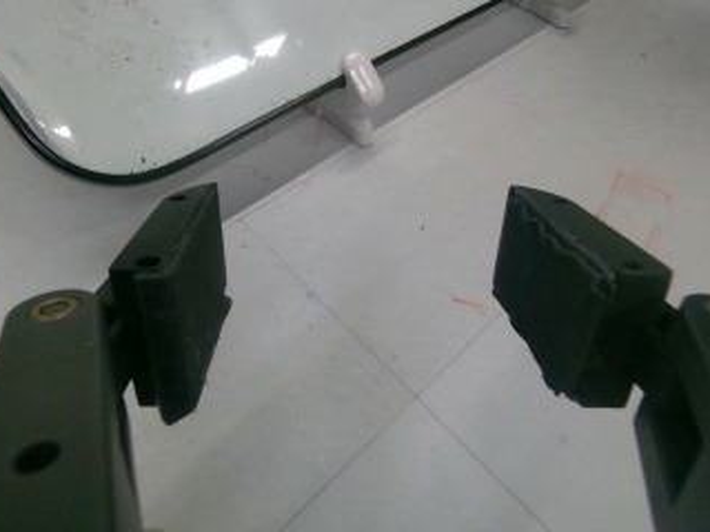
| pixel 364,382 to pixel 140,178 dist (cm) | 9.7 |
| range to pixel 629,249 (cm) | 8.5 |
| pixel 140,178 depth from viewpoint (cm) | 14.9 |
